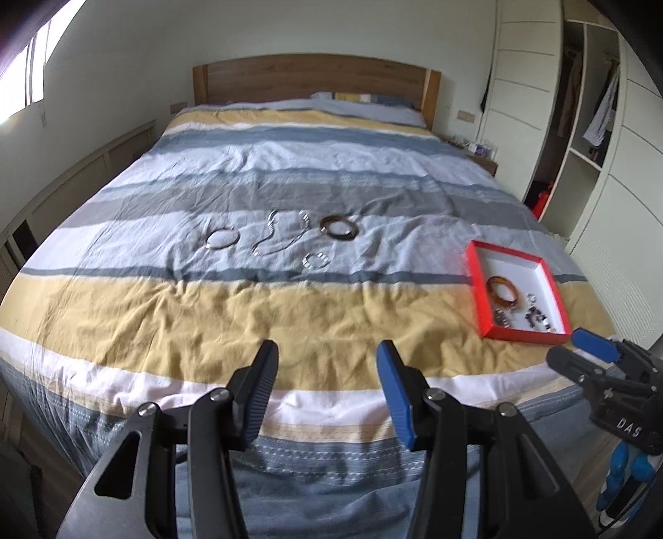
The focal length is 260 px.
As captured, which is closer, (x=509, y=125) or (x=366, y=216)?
(x=366, y=216)

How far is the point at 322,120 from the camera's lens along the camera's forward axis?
124.1 centimetres

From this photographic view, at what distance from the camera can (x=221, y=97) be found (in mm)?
1436

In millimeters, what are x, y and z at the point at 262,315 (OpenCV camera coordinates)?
(-90, 50, 340)

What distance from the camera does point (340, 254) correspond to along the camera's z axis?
1.472 feet

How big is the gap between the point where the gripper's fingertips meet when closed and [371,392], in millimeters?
181

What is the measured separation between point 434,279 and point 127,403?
502mm

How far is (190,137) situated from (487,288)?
55.93 inches

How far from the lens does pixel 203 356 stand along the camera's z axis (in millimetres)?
280

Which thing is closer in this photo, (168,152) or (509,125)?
(168,152)

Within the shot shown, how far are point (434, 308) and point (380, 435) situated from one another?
215 millimetres

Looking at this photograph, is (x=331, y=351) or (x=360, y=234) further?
(x=360, y=234)

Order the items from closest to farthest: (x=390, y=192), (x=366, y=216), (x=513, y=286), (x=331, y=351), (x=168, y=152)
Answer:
(x=331, y=351), (x=513, y=286), (x=366, y=216), (x=390, y=192), (x=168, y=152)

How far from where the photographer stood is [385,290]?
0.391 m

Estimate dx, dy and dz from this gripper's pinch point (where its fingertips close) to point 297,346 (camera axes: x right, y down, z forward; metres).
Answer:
(-0.037, 0.047, 0.170)

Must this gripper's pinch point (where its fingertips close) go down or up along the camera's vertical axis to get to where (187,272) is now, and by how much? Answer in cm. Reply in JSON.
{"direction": "up", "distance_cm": 4.7}

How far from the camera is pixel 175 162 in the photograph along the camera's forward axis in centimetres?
79.1

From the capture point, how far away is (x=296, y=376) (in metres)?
0.280

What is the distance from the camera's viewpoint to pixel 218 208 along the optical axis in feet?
1.744

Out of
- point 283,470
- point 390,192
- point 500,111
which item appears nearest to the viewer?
point 283,470

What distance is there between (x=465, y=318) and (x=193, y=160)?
99.4 cm

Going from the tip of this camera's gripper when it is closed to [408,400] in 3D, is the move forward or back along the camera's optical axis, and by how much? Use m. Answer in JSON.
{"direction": "back", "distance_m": 0.055}

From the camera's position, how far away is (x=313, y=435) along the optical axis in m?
0.231

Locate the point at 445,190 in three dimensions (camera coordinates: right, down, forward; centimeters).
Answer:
(35.7, -27.0, 68.4)

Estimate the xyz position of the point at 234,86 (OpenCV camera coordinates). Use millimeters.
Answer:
(-695, -1423, 1392)

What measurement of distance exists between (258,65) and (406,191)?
1625 mm

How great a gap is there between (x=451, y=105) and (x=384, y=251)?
1970mm
